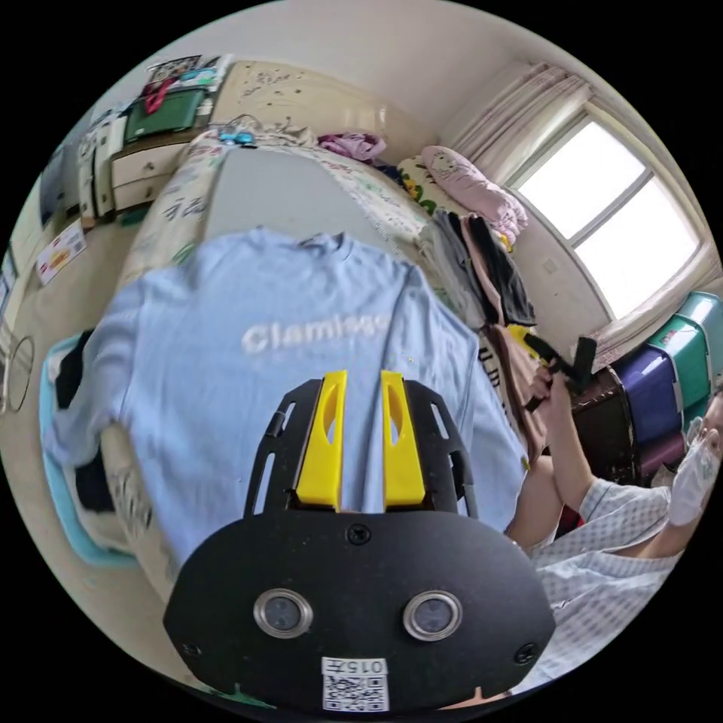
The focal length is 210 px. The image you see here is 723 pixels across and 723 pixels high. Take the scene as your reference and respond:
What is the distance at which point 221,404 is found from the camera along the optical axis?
176 millimetres

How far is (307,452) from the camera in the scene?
7.4 cm

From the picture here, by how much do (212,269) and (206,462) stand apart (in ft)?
0.808

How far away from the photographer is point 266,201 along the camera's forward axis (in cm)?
36.8

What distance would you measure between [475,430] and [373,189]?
41.63 inches

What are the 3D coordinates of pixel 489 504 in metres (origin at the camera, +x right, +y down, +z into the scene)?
(0.204, 0.222, 0.266)

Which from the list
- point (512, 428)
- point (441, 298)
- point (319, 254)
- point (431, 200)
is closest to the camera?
point (319, 254)

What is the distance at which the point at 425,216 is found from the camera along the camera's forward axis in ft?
3.015

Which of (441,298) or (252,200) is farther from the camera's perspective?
(441,298)

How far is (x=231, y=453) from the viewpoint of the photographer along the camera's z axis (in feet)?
0.532

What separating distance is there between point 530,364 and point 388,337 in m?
0.505

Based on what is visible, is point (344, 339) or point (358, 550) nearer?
point (358, 550)

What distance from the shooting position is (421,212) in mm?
925

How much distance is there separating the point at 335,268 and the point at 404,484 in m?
0.350

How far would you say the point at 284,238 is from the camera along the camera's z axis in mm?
319

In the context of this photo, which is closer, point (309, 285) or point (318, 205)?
point (309, 285)

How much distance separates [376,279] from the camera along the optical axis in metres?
0.379

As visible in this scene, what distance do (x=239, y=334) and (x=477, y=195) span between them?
1.299 meters

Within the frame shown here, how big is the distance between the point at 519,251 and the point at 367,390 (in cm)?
168.0

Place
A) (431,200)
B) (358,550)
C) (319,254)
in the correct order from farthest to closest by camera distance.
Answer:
(431,200) → (319,254) → (358,550)

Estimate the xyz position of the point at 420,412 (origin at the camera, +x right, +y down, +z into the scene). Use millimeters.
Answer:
(25, 20, 91)

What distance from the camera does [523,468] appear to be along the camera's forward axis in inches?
13.75

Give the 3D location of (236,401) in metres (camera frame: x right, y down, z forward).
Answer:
(-0.127, 0.032, 0.185)
